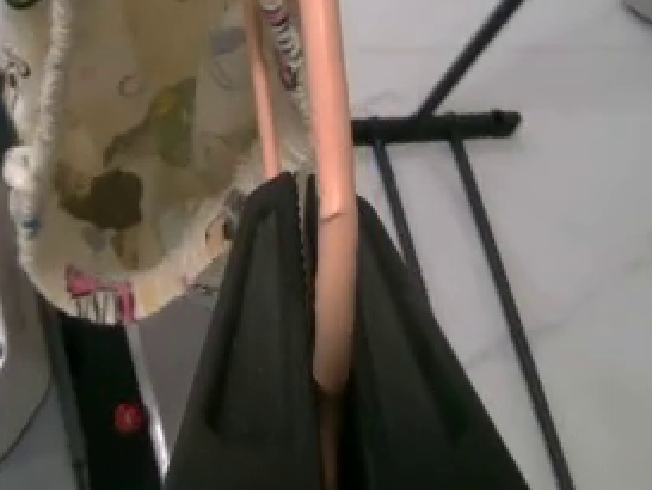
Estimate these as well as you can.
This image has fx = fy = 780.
### What is the depth value of the point at (571, 335) (centimeters)? Round it. Write numbers in words.
one hundred twenty-seven centimetres

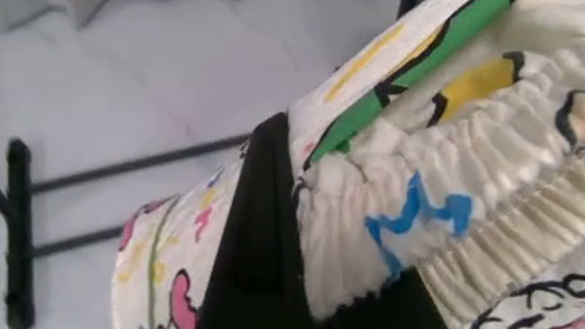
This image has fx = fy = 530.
### What is the depth value of the point at (39, 209) (centimeters)? Round it. Write numbers in words.
ninety-seven centimetres

